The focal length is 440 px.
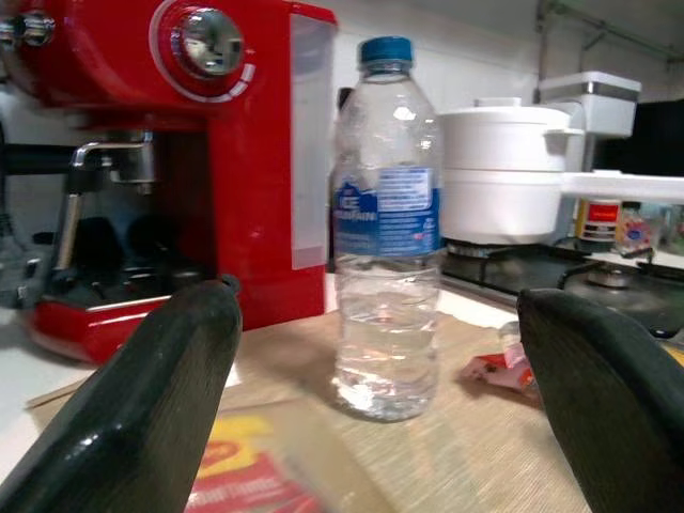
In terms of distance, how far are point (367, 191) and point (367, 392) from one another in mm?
118

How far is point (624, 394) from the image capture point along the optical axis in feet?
0.209

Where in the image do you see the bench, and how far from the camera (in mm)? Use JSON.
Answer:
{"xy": [470, 449], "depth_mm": 242}

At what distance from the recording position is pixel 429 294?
252 mm

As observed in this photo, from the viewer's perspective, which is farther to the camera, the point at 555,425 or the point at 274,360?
the point at 274,360

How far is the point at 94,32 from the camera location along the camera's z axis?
0.917ft

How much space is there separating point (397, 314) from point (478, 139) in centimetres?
39.2

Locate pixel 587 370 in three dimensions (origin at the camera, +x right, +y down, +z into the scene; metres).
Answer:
(0.041, 0.019, 0.073)

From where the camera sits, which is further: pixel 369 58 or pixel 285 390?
pixel 285 390

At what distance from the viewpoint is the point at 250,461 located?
224 mm

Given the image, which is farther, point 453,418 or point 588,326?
point 453,418

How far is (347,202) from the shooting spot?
235 millimetres

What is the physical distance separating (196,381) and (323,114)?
0.362 meters

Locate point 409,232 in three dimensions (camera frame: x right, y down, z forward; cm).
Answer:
(3.5, -1.2, 22.9)

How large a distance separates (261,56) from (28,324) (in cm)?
28.3

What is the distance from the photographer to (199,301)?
81 mm

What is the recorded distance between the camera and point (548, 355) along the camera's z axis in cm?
8.7

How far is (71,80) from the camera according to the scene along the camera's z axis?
0.292m
